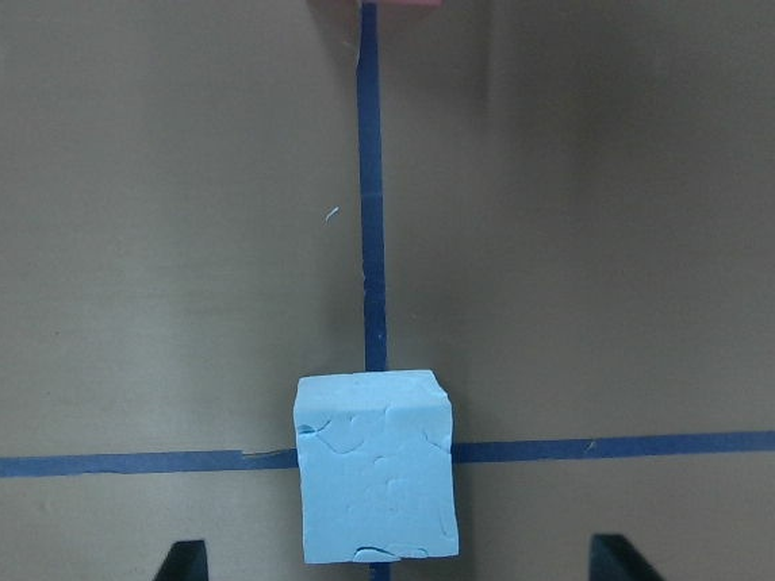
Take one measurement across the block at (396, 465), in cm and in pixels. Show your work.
True size ~ 5.6 cm
Endpoints: (301, 471), (451, 462)
Size in pixels = sqrt((451 - 301)**2 + (471 - 462)**2) = 150 px
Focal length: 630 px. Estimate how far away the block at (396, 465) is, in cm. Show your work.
Depth = focal length * true size / size in pixels = 630 * 5.6 / 150 = 23.5 cm
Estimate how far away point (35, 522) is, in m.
0.300
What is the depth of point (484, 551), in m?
0.303
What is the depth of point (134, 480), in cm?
29.7
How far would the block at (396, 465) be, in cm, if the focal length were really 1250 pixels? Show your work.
Depth = focal length * true size / size in pixels = 1250 * 5.6 / 150 = 46.7 cm
